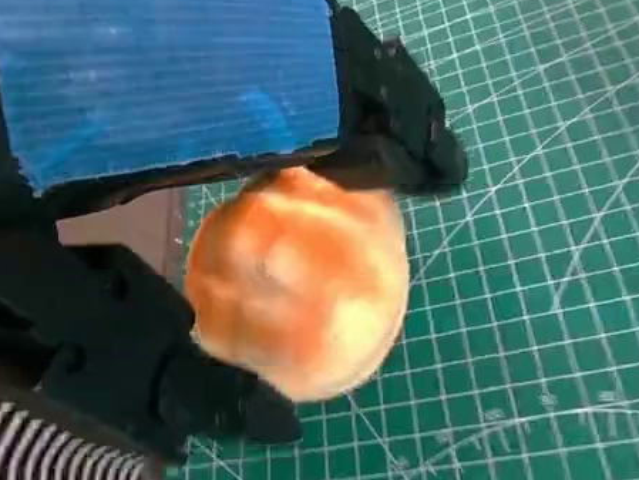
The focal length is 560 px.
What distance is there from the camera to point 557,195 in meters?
0.182

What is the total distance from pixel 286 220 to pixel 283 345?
35 mm

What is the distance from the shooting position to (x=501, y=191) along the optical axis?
0.190 metres

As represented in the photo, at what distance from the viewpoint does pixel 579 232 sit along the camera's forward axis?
0.174 meters

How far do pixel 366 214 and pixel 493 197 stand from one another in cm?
5.4

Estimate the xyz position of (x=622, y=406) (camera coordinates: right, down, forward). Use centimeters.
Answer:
(8.2, 4.5, 14.8)

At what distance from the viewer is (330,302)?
15.5 cm

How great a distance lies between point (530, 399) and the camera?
157mm

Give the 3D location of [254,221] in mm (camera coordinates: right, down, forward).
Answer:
(-18, -5, 159)

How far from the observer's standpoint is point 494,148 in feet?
0.653

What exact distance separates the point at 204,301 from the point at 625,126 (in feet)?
0.489

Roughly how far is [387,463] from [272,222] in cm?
7.8

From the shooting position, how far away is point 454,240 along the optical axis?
7.42 inches

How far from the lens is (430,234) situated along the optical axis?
19.3cm

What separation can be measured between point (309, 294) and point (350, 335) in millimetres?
17

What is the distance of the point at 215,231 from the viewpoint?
0.164 meters

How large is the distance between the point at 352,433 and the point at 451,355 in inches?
1.53

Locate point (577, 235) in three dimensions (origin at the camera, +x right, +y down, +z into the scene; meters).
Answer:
(0.081, -0.001, 0.173)

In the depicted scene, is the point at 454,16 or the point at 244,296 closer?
the point at 244,296
